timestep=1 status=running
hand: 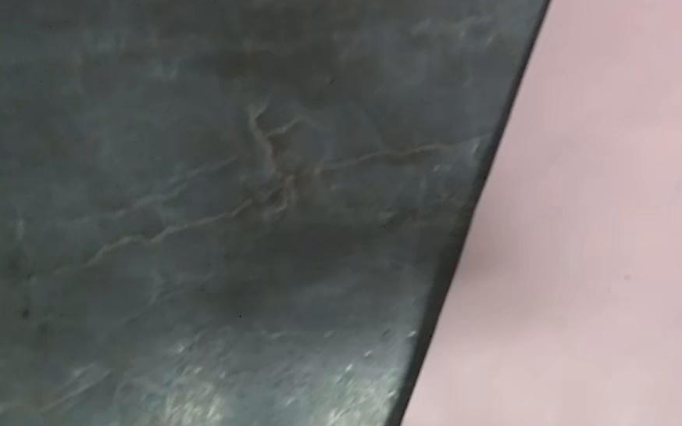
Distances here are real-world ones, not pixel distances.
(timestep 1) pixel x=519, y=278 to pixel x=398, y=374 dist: 4cm
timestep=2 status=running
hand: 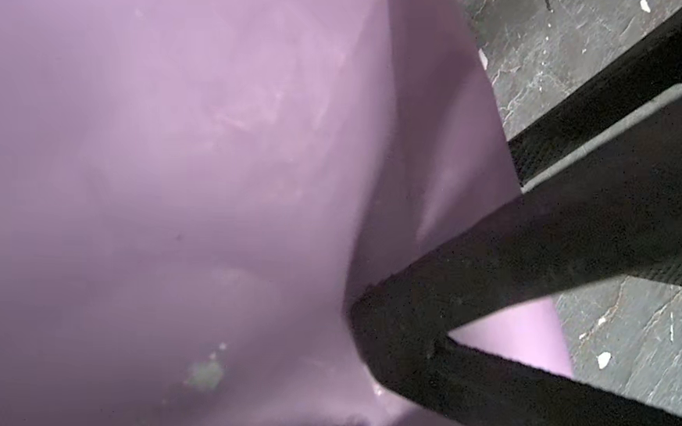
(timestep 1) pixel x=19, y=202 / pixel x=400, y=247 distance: 8cm
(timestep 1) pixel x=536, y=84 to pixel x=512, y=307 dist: 5cm
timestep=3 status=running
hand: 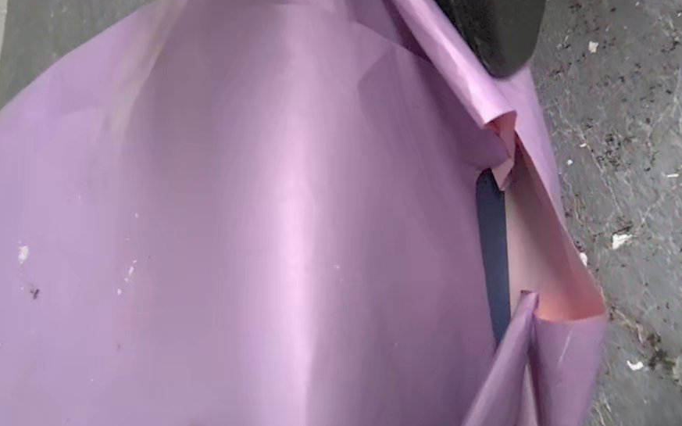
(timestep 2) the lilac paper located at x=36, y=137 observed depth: 6cm
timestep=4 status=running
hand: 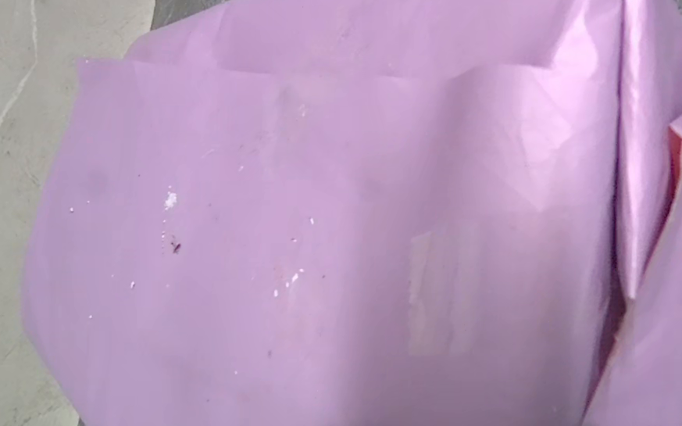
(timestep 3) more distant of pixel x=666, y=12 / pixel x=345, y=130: pixel x=666, y=12
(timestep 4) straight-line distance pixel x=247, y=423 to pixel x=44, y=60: 40cm
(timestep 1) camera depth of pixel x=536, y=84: 12cm
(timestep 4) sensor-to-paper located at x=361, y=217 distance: 11cm
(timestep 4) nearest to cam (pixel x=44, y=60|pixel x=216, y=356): pixel x=216, y=356
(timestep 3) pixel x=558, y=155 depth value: 15cm
